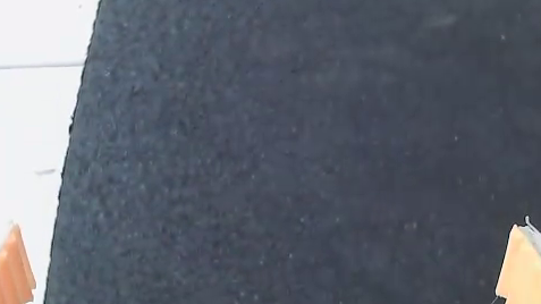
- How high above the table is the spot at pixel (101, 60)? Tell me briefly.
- It's 1.8 centimetres up.
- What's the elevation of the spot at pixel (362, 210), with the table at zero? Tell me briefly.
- It's 1.7 centimetres up.
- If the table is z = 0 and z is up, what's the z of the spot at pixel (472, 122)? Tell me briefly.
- It's 1.7 centimetres up.
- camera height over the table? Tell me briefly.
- The camera is at 33.2 centimetres.
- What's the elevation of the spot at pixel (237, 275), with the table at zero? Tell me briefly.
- Its height is 1.6 centimetres.
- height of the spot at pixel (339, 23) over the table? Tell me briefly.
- It's 1.8 centimetres up.
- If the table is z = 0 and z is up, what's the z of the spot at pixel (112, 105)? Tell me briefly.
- Its height is 1.8 centimetres.
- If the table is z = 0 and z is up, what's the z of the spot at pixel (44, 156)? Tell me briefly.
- Its height is 0.0 centimetres.
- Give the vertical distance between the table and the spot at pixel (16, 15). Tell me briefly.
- Its height is 0.0 centimetres.
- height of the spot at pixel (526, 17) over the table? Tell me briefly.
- It's 1.8 centimetres up.
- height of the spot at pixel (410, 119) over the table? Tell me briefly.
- It's 1.8 centimetres up.
